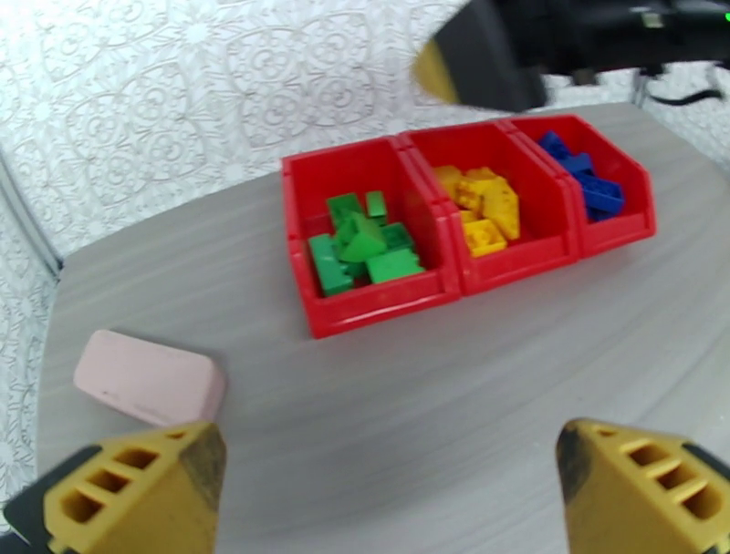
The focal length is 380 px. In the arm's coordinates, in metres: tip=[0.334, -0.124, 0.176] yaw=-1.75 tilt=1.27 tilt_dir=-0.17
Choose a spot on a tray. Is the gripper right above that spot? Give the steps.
Tray: at (382, 310)
Where the gripper would land: (397, 520)
Gap right in the image ~ -0.006 m
Gap up in the image ~ 0.152 m
Image right, in the arm's axes = (cos(yaw), sin(yaw)) = (cos(-1.75), sin(-1.75)) = (-0.178, -0.984)
Image up, in the arm's axes = (-sin(yaw), cos(yaw)) = (0.984, -0.178)
Move = gap right * image right + gap up * image up = -0.006 * (-0.178, -0.984) + 0.152 * (0.984, -0.178) = (0.151, -0.021) m
Target = tip + move = (0.334, -0.124) + (0.151, -0.021) = (0.485, -0.145) m
Distance to move = sqrt(0.151**2 + (-0.021)**2) = 0.152 m
Lined up (within 0.02 m)? 0.152 >= 0.02, so no
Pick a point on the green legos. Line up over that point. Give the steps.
Green legos: at (361, 245)
Where the gripper would land: (397, 520)
Gap right in the image ~ -0.023 m
Gap up in the image ~ 0.213 m
Image right, in the arm's axes = (cos(yaw), sin(yaw)) = (cos(-1.75), sin(-1.75)) = (-0.178, -0.984)
Image up, in the arm's axes = (-sin(yaw), cos(yaw)) = (0.984, -0.178)
Move = gap right * image right + gap up * image up = -0.023 * (-0.178, -0.984) + 0.213 * (0.984, -0.178) = (0.214, -0.015) m
Target = tip + move = (0.334, -0.124) + (0.214, -0.015) = (0.548, -0.139) m
Distance to move = sqrt(0.214**2 + (-0.015)**2) = 0.215 m
Lined up before moving (within 0.02 m)? 0.215 >= 0.02, so no
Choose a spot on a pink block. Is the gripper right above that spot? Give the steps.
Pink block: at (151, 377)
Where the gripper would land: (397, 520)
Gap right in the image ~ -0.195 m
Gap up in the image ~ 0.090 m
Image right, in the arm's axes = (cos(yaw), sin(yaw)) = (cos(-1.75), sin(-1.75)) = (-0.178, -0.984)
Image up, in the arm's axes = (-sin(yaw), cos(yaw)) = (0.984, -0.178)
Move = gap right * image right + gap up * image up = -0.195 * (-0.178, -0.984) + 0.090 * (0.984, -0.178) = (0.123, 0.176) m
Target = tip + move = (0.334, -0.124) + (0.123, 0.176) = (0.457, 0.052) m
Distance to move = sqrt(0.123**2 + 0.176**2) = 0.215 m
Lined up (within 0.02 m)? 0.215 >= 0.02, so no
